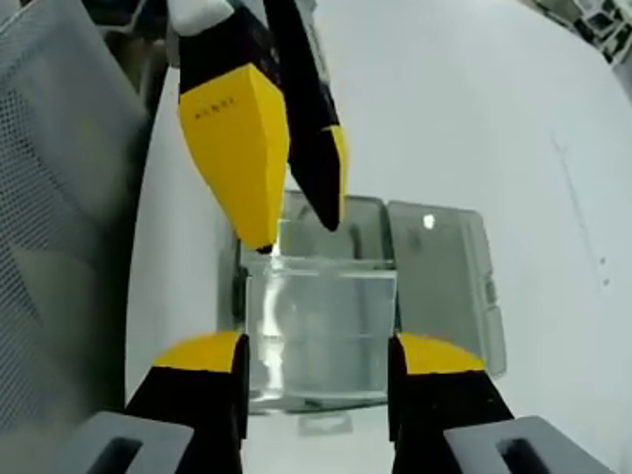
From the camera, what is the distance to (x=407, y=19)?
18.99 inches

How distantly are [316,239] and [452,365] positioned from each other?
231 millimetres

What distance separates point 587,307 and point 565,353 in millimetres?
89

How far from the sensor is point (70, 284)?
220 millimetres

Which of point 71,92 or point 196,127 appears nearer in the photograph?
point 196,127

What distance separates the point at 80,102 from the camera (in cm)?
21.4

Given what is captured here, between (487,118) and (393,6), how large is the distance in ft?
0.775

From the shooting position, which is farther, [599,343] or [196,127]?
[599,343]

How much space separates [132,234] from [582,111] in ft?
2.662

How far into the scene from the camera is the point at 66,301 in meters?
0.214

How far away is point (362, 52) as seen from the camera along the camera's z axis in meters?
0.419

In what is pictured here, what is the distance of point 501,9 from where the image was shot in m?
0.635

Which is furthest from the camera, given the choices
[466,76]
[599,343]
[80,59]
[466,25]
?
[466,25]

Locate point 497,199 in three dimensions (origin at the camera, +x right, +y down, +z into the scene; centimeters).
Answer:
(21.9, -3.8, 40.3)

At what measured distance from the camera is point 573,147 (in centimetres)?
51.4

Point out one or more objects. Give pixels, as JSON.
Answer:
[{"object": "clear divider", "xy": [319, 313]}]

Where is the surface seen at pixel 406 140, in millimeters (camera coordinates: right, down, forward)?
(100, -105, 387)

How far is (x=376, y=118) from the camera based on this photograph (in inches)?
15.17
